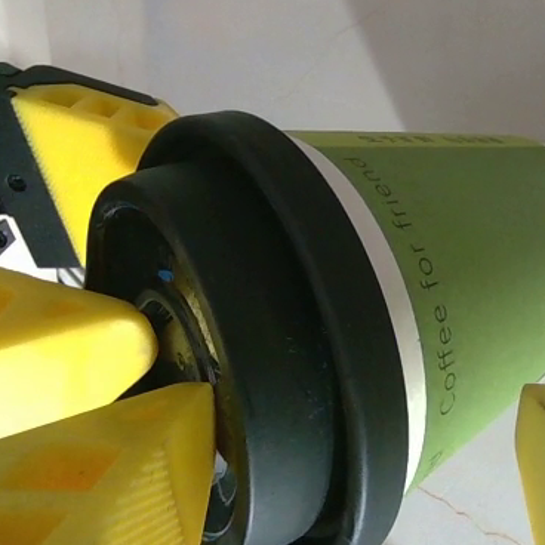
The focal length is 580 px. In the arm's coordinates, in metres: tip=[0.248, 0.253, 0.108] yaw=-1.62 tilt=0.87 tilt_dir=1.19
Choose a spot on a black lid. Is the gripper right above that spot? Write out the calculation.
Black lid: at (291, 338)
Going straight down, the gripper lands at: (369, 412)
Error right in the picture ≈ -0.003 m
Error up in the picture ≈ 0.016 m
Picture right, in the arm's axes = (cos(yaw), sin(yaw)) = (cos(-1.62), sin(-1.62)) = (-0.049, -0.999)
Picture up, in the arm's axes = (-sin(yaw), cos(yaw)) = (0.999, -0.049)
Move = error right × picture right + error up × picture up = -0.003 × (-0.049, -0.999) + 0.016 × (0.999, -0.049) = (0.016, 0.002) m
New position = tip + move = (0.248, 0.253) + (0.016, 0.002) = (0.264, 0.255) m
Length of the move = √(0.016² + 0.002²) = 0.016 m
Lined up (within 0.02 m)? 0.016 < 0.02, so yes
